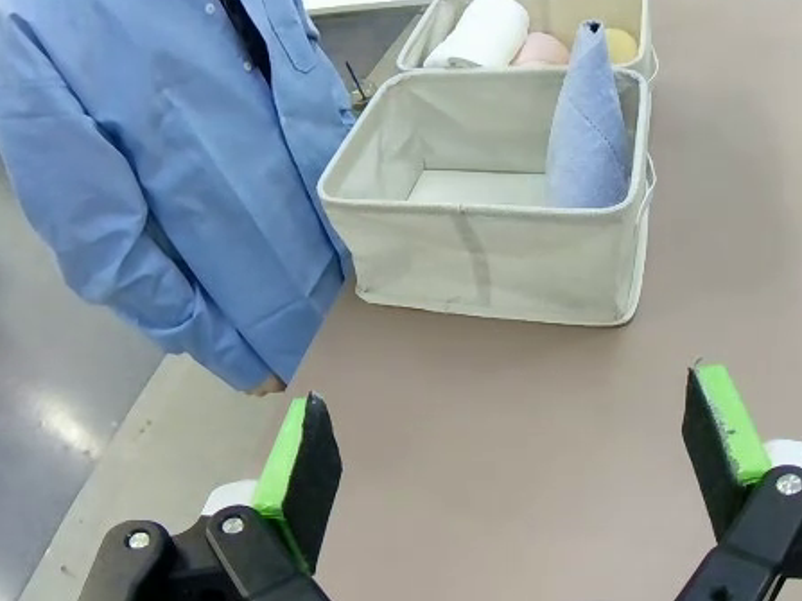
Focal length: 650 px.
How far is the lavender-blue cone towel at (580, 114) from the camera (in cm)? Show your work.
Physical size ≈ 6.4 cm
Edge pixels: (555, 114), (623, 114)
Size in the image = 623 - 555 = 68 px
Distance from the camera = focal length × physical size / size in the image = 650 × 6.4 / 68 = 61.2 cm
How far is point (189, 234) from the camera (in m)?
0.56
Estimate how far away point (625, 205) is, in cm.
47.9
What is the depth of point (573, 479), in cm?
46.6
